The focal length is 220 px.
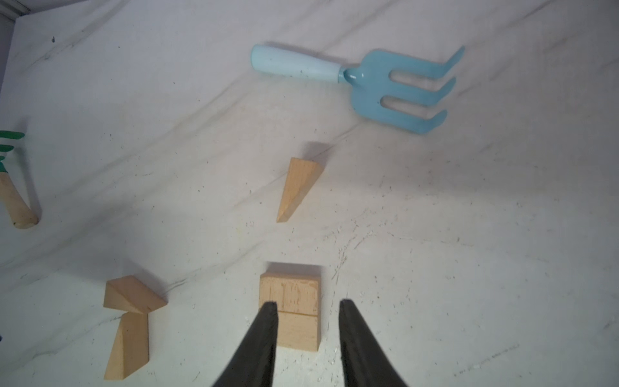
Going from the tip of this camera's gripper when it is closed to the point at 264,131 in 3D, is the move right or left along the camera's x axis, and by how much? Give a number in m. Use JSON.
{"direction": "left", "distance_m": 0.051}

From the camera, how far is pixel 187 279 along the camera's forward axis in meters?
0.261

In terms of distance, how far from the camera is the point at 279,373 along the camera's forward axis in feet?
0.720

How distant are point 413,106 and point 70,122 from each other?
0.505m

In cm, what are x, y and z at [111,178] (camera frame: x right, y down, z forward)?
(-27.8, -1.6, 31.1)

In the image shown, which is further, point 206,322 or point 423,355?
point 206,322

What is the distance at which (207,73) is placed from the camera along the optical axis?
291 mm

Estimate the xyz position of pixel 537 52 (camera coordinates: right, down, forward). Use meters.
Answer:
(0.212, -0.118, 0.198)

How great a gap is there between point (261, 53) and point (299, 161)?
0.428 feet

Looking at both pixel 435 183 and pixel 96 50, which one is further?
pixel 96 50

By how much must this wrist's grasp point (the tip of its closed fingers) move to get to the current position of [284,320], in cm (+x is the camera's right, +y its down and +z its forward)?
(-2.1, 6.7, 11.5)

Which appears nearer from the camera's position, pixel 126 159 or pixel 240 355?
pixel 240 355

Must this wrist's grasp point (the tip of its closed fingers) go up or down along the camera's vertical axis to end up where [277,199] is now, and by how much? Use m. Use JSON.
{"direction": "up", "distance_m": 0.041}

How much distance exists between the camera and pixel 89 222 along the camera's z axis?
0.311 meters

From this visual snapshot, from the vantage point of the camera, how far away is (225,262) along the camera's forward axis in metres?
0.250

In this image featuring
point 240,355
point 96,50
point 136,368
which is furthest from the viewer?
point 96,50

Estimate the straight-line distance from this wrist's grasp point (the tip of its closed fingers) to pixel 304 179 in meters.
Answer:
0.131

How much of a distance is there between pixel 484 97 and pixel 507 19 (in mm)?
75

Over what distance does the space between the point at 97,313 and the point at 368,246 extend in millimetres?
362

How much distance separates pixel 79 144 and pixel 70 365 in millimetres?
290

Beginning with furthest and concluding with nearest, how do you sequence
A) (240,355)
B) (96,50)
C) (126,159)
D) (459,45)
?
1. (96,50)
2. (126,159)
3. (459,45)
4. (240,355)

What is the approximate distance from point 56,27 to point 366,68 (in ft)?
1.838

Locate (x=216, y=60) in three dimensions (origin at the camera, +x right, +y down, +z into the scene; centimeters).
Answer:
(-12.0, -16.2, 29.0)

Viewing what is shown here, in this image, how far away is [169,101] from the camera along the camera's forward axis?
0.990 ft

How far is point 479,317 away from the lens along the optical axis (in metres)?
0.186

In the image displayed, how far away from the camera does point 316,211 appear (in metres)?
0.232

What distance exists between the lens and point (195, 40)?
0.303 m
